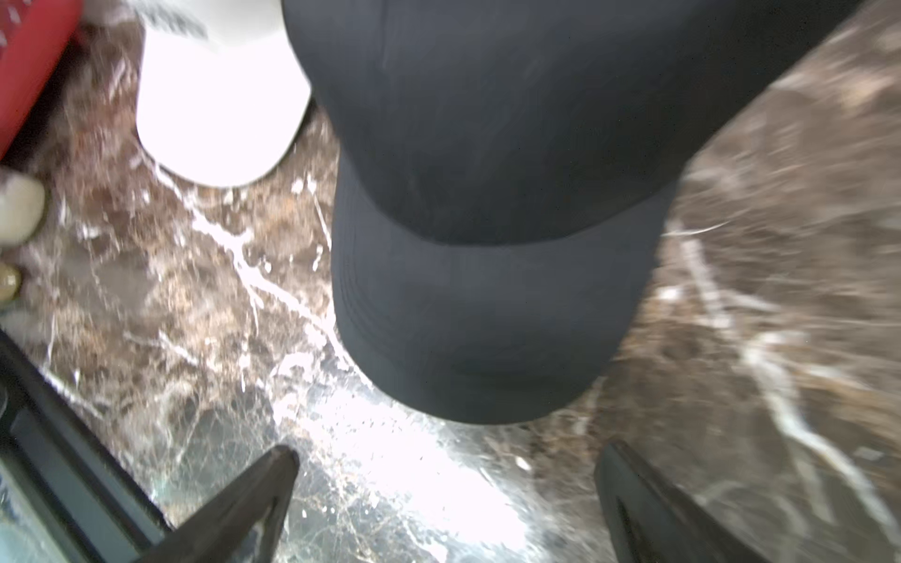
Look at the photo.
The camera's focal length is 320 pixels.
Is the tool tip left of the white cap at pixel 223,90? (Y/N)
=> N
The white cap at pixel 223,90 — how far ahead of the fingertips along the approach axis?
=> approx. 21.0 centimetres
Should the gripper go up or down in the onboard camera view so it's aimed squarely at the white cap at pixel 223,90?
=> up
